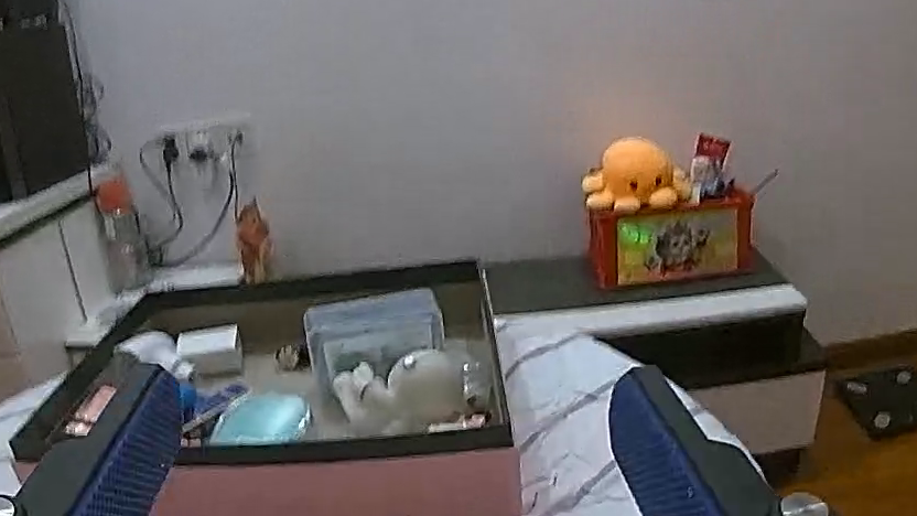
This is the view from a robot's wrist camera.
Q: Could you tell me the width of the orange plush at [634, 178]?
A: about 0.14 m
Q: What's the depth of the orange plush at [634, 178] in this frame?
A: about 1.24 m
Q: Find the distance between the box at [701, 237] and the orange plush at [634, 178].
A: about 0.19 m
